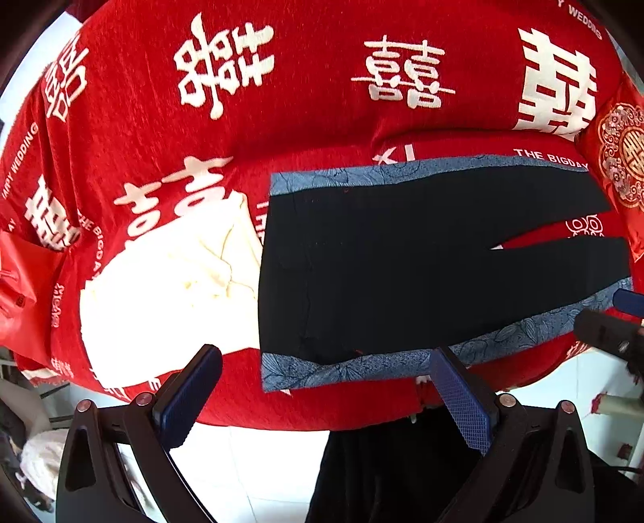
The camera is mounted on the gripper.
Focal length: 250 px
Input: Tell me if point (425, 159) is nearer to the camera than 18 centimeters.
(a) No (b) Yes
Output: a
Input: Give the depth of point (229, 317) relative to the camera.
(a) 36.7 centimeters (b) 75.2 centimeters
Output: a
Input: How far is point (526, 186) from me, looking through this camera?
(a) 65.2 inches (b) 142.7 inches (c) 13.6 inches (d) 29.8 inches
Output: c
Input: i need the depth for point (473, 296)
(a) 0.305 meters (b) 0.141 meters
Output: a
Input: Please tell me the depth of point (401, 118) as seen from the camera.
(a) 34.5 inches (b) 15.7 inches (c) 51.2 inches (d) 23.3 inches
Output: b
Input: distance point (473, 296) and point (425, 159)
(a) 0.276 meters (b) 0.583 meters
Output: a
